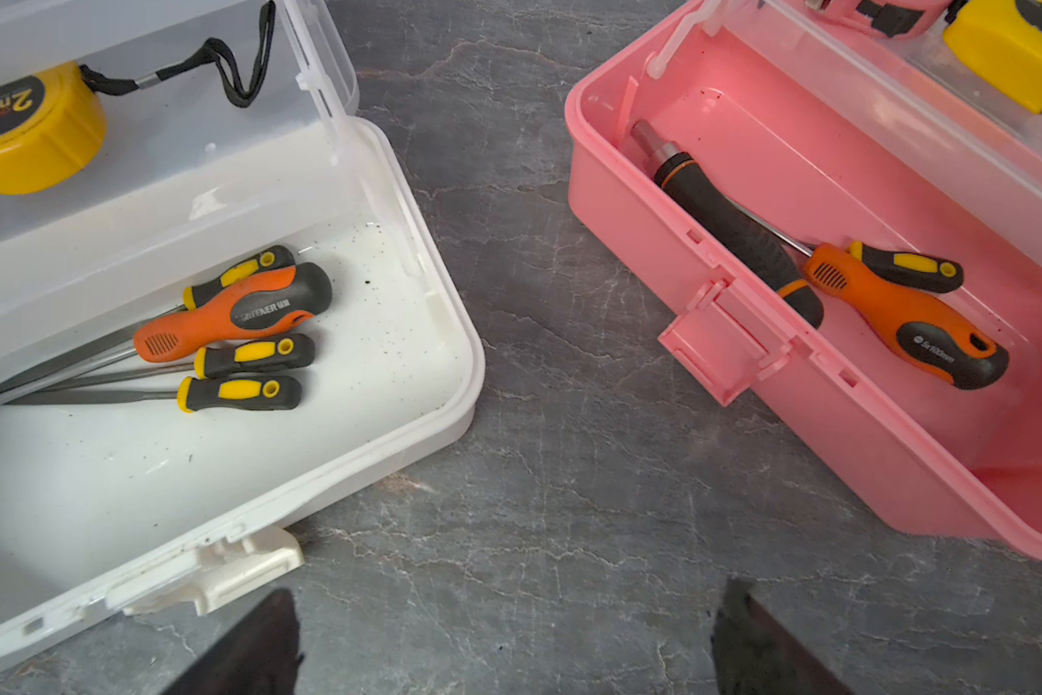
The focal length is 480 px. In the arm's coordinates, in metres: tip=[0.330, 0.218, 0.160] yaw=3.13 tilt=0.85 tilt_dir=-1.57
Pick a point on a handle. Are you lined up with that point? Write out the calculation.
Handle: pixel (923, 329)
Going straight down, the gripper lands at: (505, 586)
Gap right in the image ≈ 0.215 m
Gap up in the image ≈ 0.115 m
Image right, in the arm's axes = (cos(yaw), sin(yaw)) = (cos(3.13), sin(3.13)) = (-1.000, 0.012)
Image up, in the arm's axes = (-sin(yaw), cos(yaw)) = (-0.012, -1.000)
Move = gap right * image right + gap up * image up = 0.215 * (-1.000, 0.012) + 0.115 * (-0.012, -1.000) = (-0.216, -0.112) m
Goal = tip + move = (0.330, 0.218) + (-0.216, -0.112) = (0.114, 0.106) m
Length of the move = sqrt((-0.216)^2 + (-0.112)^2) = 0.243 m
Lined up (within 0.02 m)? 0.243 >= 0.02, so no
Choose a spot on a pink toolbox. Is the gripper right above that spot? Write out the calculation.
Pink toolbox: pixel (984, 459)
Going straight down, the gripper lands at: (505, 586)
Gap right in the image ≈ 0.243 m
Gap up in the image ≈ 0.057 m
Image right, in the arm's axes = (cos(yaw), sin(yaw)) = (cos(3.13), sin(3.13)) = (-1.000, 0.012)
Image up, in the arm's axes = (-sin(yaw), cos(yaw)) = (-0.012, -1.000)
Move = gap right * image right + gap up * image up = 0.243 * (-1.000, 0.012) + 0.057 * (-0.012, -1.000) = (-0.244, -0.054) m
Goal = tip + move = (0.330, 0.218) + (-0.244, -0.054) = (0.086, 0.164) m
Length of the move = sqrt((-0.244)^2 + (-0.054)^2) = 0.250 m
Lined up (within 0.02 m)? 0.250 >= 0.02, so no
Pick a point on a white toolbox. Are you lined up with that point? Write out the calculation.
White toolbox: pixel (4, 524)
Going straight down, the gripper lands at: (505, 586)
Gap right in the image ≈ -0.254 m
Gap up in the image ≈ 0.023 m
Image right, in the arm's axes = (cos(yaw), sin(yaw)) = (cos(3.13), sin(3.13)) = (-1.000, 0.012)
Image up, in the arm's axes = (-sin(yaw), cos(yaw)) = (-0.012, -1.000)
Move = gap right * image right + gap up * image up = -0.254 * (-1.000, 0.012) + 0.023 * (-0.012, -1.000) = (0.254, -0.026) m
Goal = tip + move = (0.330, 0.218) + (0.254, -0.026) = (0.584, 0.192) m
Length of the move = sqrt(0.254^2 + (-0.026)^2) = 0.255 m
Lined up (within 0.02 m)? 0.255 >= 0.02, so no
